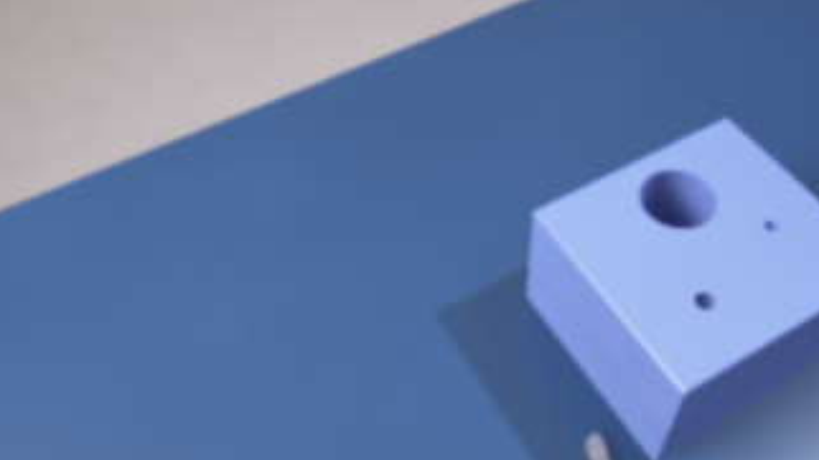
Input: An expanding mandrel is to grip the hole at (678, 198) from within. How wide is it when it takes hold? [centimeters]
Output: 2.5 centimetres
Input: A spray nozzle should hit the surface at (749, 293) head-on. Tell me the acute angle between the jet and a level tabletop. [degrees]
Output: 90 deg
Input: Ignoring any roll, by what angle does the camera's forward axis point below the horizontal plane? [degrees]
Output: 52 deg
